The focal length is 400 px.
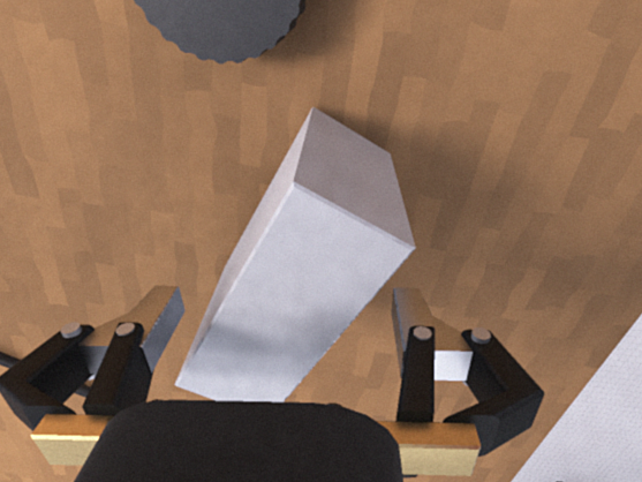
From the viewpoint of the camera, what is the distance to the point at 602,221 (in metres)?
0.170

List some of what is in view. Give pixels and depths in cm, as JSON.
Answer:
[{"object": "box", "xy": [301, 266], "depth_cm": 10.4}]

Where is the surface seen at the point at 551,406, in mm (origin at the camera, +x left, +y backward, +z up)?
(-141, -238, -101)

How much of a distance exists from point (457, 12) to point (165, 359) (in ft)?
0.723

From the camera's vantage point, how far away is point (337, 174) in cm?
11.0

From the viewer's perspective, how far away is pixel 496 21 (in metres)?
0.133

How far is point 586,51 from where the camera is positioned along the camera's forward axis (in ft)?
0.448

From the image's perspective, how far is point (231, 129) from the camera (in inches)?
6.21

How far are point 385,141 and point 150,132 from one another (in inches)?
3.65

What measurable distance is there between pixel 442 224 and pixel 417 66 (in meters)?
0.067

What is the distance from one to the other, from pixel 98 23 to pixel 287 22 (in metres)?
0.071

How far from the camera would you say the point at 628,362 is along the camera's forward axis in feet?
4.824

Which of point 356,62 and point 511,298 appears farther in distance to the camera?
point 511,298

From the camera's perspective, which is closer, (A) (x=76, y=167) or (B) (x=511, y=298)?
(A) (x=76, y=167)

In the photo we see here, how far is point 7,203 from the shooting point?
181mm

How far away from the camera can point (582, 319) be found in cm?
20.0

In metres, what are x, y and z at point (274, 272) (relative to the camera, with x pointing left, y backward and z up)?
(0.012, -0.106, -0.008)
